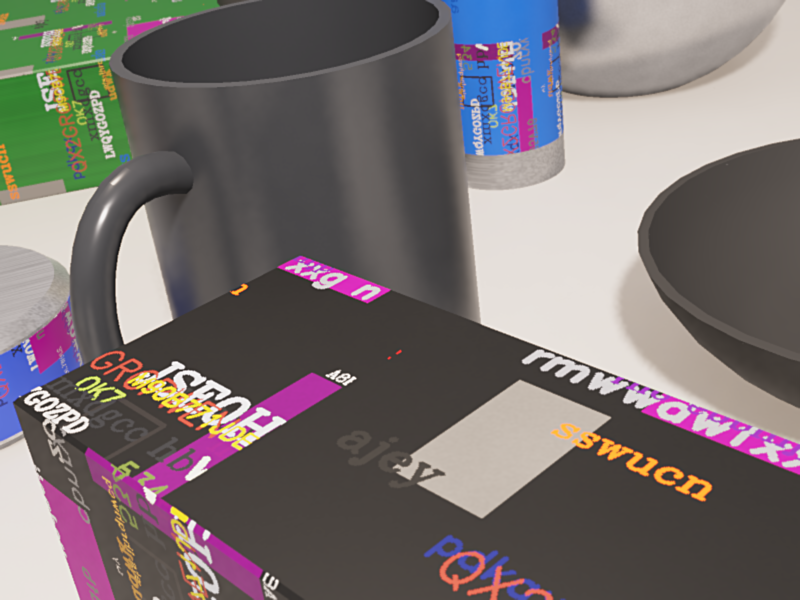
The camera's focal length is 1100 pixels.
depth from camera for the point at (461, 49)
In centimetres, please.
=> The image puts the point at (461, 49) at a depth of 41.7 centimetres.
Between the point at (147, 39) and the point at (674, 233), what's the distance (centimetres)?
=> As the crow flies, the point at (147, 39) to the point at (674, 233) is 15.7 centimetres.
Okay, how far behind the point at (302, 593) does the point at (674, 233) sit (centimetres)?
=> From the camera, the point at (674, 233) is more distant than the point at (302, 593) by 18.4 centimetres.
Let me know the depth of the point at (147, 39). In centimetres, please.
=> The point at (147, 39) lies at roughly 28.6 centimetres from the camera.
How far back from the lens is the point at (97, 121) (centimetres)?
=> From the lens, the point at (97, 121) is about 48.4 centimetres away.
